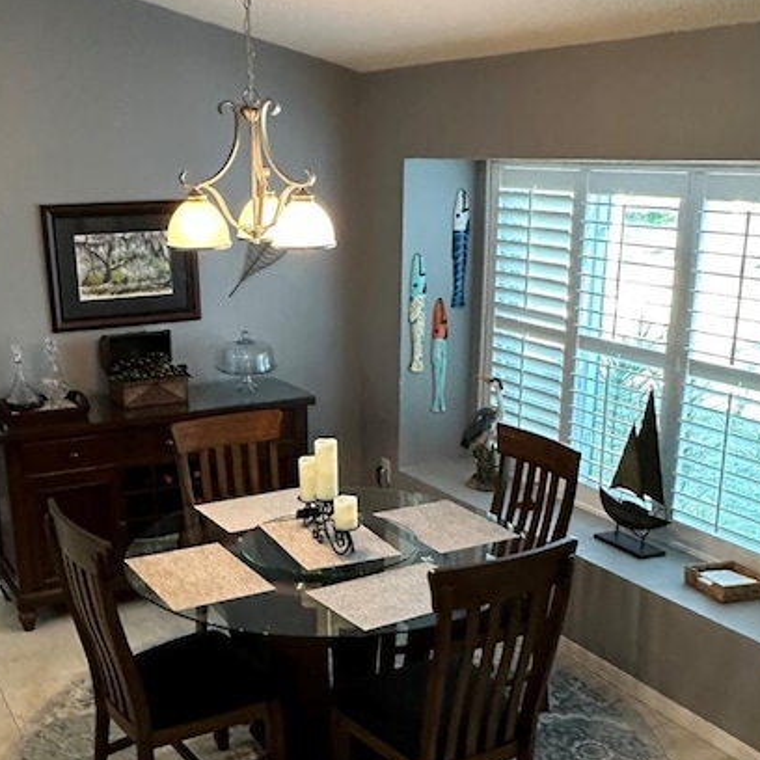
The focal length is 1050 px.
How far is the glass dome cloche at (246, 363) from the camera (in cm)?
480.9
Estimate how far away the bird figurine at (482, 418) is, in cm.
475.4
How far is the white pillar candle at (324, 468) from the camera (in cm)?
331.1
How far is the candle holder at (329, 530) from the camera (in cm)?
334.1
